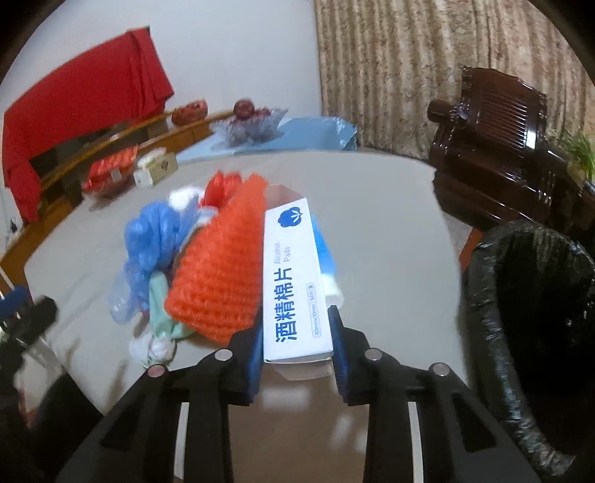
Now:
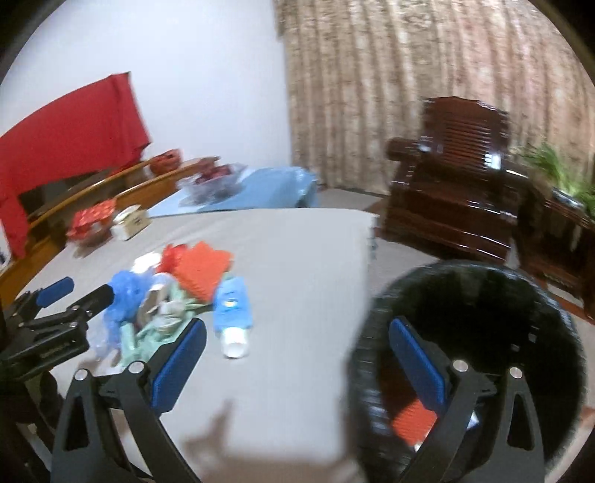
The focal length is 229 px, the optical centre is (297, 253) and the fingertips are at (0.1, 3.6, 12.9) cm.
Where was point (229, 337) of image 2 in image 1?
[325, 287]
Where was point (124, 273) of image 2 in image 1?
[158, 205]
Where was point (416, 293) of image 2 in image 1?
[505, 250]
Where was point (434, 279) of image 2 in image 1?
[518, 238]
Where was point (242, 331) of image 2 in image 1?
[333, 279]
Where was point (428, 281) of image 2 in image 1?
[514, 239]
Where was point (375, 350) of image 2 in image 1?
[497, 304]
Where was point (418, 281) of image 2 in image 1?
[507, 237]
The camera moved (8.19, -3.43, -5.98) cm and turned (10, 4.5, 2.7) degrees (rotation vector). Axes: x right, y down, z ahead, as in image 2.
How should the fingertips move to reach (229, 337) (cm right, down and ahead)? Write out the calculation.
Match in image 1: (325, 287)
Lens distortion: too large to triangulate
Depth ≈ 23.4 cm
Right of the camera ≈ -7.7 cm
Down from the camera ≈ 9.4 cm
From the fingertips = (right, down, depth) - fingertips = (-7.7, 9.4, 23.4) - (0.1, 3.6, 12.9) = (-7.8, 5.8, 10.5) cm
If I closed now, would that point be between the fingertips? no
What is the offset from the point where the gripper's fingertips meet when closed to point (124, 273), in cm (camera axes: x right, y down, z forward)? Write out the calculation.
Match in image 1: (158, 205)
Lens distortion: too large to triangulate
Depth ≈ 23.4 cm
Right of the camera ≈ -22.6 cm
Down from the camera ≈ 2.6 cm
From the fingertips = (right, down, depth) - fingertips = (-22.6, 2.6, 23.4) - (0.1, 3.6, 12.9) = (-22.7, -1.0, 10.5) cm
If I closed now, would that point be between the fingertips? no
